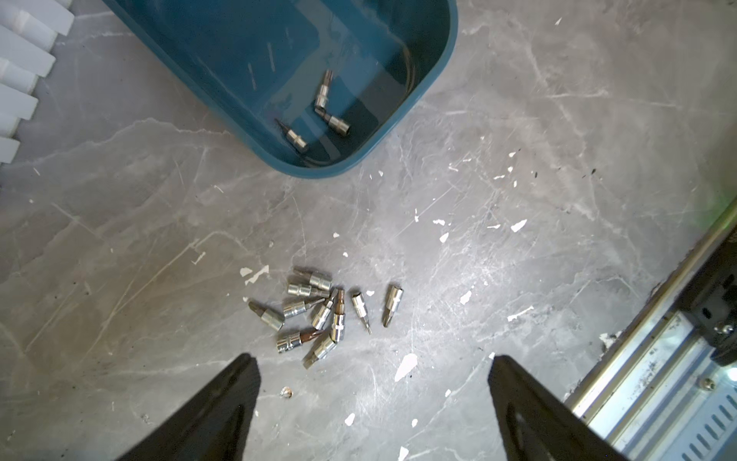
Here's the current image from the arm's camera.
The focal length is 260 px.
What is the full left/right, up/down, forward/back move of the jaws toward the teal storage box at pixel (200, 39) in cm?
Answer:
left by 14.4 centimeters, up by 12.0 centimeters and forward by 19.7 centimeters
